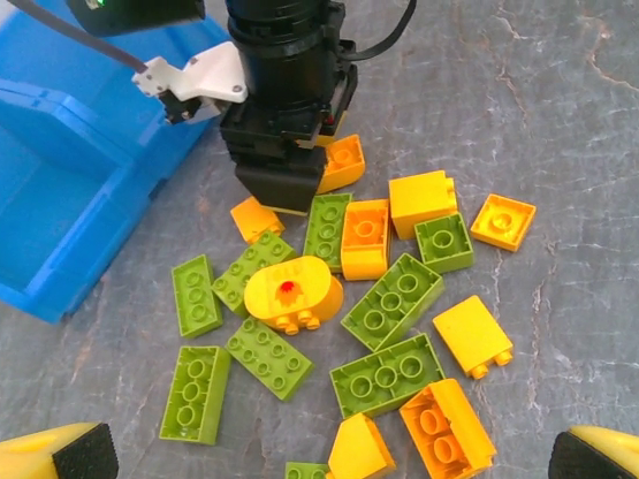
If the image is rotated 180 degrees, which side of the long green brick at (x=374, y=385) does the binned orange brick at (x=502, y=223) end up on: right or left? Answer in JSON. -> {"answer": "left"}
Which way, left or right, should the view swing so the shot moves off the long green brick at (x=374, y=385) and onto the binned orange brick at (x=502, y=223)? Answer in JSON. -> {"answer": "right"}
